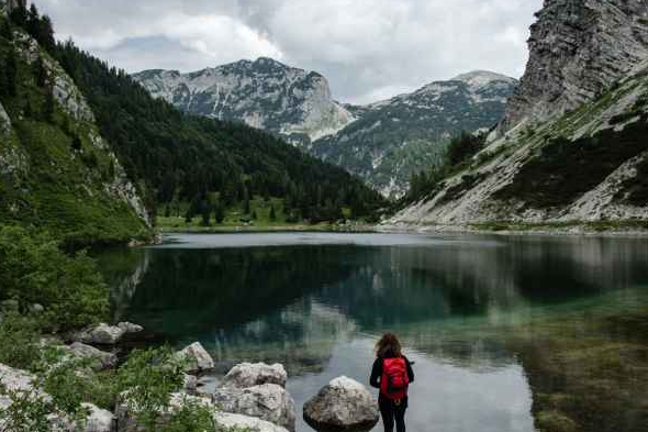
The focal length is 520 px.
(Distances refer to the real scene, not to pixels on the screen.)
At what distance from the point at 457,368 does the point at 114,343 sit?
20.6 meters

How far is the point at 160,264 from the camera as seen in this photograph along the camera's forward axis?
7704 centimetres

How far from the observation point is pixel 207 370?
88.2ft

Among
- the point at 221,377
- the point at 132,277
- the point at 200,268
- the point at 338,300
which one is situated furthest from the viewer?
the point at 200,268

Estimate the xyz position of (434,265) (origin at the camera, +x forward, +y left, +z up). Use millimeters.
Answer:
(71312, -15246, -6824)

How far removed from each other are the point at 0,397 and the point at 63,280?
2345 centimetres

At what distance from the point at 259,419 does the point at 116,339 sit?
19063mm

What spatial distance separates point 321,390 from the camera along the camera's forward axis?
70.2 ft

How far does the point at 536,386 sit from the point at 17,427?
805 inches

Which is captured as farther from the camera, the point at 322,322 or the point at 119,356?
the point at 322,322

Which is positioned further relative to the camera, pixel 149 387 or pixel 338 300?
pixel 338 300

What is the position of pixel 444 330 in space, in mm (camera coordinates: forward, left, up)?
(35317, -8218, -7798)

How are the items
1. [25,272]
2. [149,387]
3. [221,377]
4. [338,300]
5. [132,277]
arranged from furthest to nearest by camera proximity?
[132,277] > [338,300] > [25,272] > [221,377] > [149,387]

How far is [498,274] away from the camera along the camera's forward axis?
60.9 metres

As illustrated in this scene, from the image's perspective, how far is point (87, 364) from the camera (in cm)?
1219

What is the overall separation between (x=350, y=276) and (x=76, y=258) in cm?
3552

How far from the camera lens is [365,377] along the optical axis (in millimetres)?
26296

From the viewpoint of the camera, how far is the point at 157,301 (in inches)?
1874

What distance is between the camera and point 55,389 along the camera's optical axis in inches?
386

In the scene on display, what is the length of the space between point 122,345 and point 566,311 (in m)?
31.5

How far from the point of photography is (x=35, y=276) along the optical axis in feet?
100

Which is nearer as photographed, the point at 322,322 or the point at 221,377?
the point at 221,377

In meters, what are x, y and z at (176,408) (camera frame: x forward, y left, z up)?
(10.69, 3.03, -3.95)
